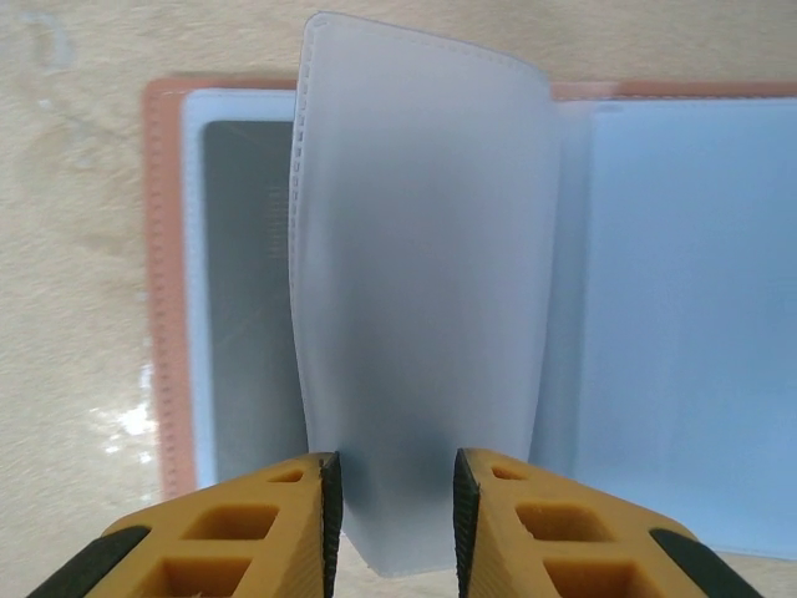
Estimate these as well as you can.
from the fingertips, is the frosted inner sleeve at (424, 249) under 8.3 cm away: yes
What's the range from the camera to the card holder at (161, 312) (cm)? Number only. 11.6
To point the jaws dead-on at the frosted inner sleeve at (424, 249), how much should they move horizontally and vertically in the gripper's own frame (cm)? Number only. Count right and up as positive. (0.5, 3.8)
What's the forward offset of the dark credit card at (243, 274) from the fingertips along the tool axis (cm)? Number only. 3.1
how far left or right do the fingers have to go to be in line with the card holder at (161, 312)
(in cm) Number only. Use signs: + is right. -5.7
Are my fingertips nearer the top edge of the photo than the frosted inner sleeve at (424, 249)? no
